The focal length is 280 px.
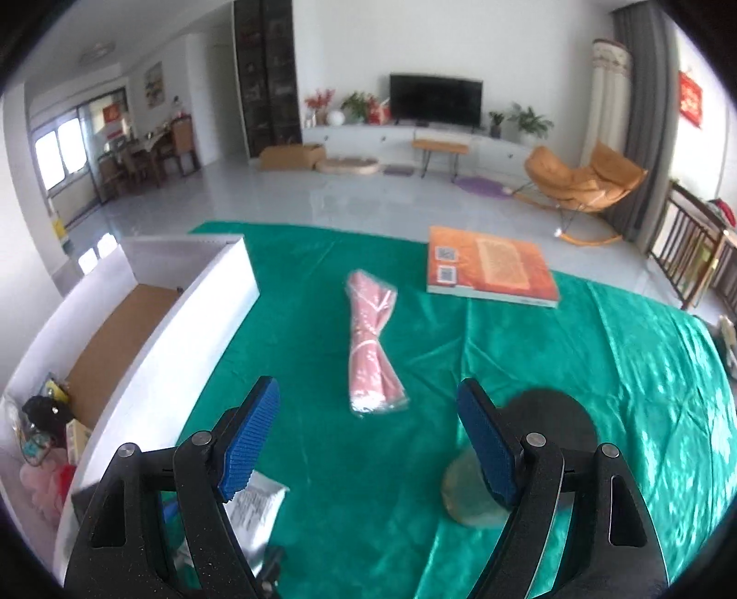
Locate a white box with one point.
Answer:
[152,322]

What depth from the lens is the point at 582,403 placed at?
0.243 metres

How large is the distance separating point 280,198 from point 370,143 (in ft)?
3.554

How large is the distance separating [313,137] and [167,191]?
2007 mm

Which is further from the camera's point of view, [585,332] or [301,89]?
[301,89]

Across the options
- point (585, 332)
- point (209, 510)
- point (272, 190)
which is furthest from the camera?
point (272, 190)

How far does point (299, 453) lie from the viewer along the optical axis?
0.233 meters

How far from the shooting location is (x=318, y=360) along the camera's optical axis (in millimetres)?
311

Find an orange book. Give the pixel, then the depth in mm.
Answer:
(488, 267), 392 mm

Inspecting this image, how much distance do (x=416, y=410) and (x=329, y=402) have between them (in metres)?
0.088

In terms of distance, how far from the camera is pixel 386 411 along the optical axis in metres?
0.263

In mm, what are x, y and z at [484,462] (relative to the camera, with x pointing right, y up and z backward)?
(38, -51, -75)

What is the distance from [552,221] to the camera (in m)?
1.706

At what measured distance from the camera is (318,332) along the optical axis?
13.42 inches

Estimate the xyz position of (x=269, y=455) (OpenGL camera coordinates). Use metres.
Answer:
(-0.092, -0.143, -0.230)

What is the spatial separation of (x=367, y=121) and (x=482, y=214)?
1.562 meters

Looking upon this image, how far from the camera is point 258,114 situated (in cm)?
260.4

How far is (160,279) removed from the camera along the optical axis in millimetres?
396

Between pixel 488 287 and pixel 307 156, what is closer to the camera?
pixel 488 287
